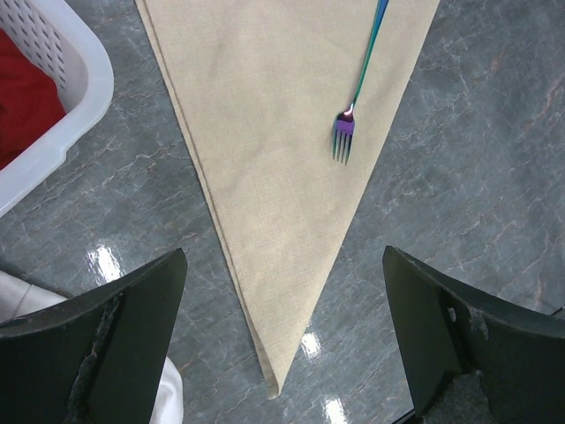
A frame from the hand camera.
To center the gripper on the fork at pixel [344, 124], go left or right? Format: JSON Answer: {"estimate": "right"}
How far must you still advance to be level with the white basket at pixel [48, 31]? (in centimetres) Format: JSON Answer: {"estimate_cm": 13.7}
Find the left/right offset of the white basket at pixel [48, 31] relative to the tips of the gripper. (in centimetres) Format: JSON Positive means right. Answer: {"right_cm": -14.4}
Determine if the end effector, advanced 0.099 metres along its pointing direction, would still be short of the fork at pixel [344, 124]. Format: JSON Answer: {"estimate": true}
